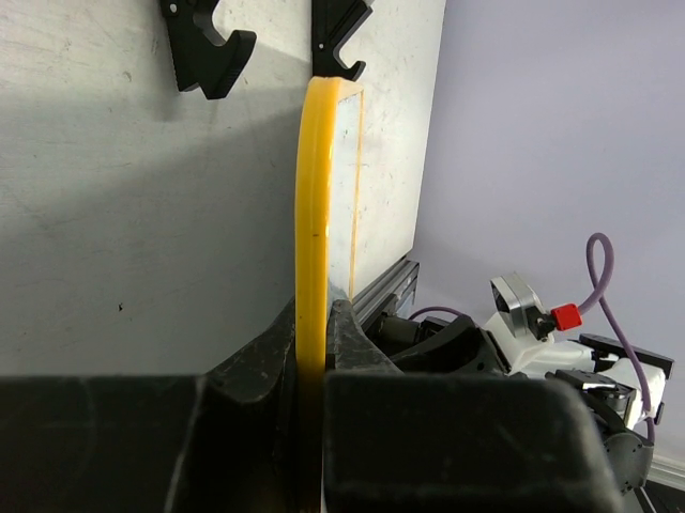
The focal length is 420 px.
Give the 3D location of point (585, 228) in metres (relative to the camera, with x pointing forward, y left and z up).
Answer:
(0.747, -0.451, 0.058)

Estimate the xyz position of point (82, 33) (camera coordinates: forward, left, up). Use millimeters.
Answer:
(144, 88, 79)

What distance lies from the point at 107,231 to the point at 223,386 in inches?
4.89

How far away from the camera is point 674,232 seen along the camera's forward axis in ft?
2.300

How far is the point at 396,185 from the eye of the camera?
602mm

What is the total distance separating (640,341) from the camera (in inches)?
29.82

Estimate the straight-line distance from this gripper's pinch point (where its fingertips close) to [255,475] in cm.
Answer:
8.9

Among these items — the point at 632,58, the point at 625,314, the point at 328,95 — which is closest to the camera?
the point at 328,95

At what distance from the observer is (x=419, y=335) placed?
1.886 feet

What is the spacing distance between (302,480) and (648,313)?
33.91 inches

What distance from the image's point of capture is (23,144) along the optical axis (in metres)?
0.133

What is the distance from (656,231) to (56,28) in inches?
33.91

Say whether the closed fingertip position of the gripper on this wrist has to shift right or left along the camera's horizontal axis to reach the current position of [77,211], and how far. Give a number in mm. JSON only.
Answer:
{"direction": "left", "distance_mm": 90}

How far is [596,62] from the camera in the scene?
68.8 centimetres

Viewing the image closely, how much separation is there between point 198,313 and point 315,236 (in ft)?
0.559

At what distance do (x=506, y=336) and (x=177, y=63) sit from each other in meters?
0.320

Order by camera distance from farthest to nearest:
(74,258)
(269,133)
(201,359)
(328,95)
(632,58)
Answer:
(632,58) > (269,133) > (201,359) > (74,258) > (328,95)

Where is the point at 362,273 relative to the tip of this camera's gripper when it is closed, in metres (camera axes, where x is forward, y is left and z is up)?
(0.367, -0.039, 0.001)

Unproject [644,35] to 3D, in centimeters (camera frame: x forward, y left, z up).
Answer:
(66.0, -49.2, 35.7)

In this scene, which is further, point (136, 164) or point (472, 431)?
point (136, 164)

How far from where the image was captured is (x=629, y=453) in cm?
32.6

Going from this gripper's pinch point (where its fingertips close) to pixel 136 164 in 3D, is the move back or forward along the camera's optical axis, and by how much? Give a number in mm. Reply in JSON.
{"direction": "forward", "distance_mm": 26}

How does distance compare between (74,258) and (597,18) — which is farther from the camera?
(597,18)

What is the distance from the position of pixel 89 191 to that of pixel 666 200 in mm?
845

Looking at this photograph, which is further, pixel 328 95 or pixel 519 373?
pixel 519 373

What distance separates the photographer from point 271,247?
0.973ft

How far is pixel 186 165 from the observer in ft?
0.667
